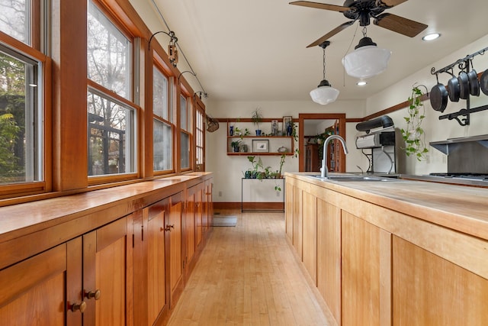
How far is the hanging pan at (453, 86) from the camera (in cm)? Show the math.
Opposite edges: (452, 74), (456, 102)
True size ≈ 33.8 cm
Size in pixels = √((456 - 452)² + (102 - 74)²) = 28 px
Focal length ≈ 260 px
Distance from the camera = focal length × true size / size in pixels = 260 × 33.8 / 28 = 313.9 cm
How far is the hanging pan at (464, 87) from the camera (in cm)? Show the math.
Opposite edges: (462, 71), (465, 99)
True size ≈ 33.1 cm
Size in pixels = √((465 - 462)² + (99 - 71)²) = 28 px
Distance from the camera = focal length × true size / size in pixels = 260 × 33.1 / 28 = 307.4 cm
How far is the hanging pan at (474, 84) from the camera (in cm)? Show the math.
Opposite edges: (473, 69), (476, 96)
True size ≈ 30.3 cm
Size in pixels = √((476 - 473)² + (96 - 69)²) = 27 px
Distance from the camera = focal length × true size / size in pixels = 260 × 30.3 / 27 = 291.8 cm
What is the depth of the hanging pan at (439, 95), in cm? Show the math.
Opposite edges: (439, 82), (439, 111)
True size ≈ 38.3 cm
Size in pixels = 111 - 82 = 29 px
Distance from the camera = focal length × true size / size in pixels = 260 × 38.3 / 29 = 343.4 cm
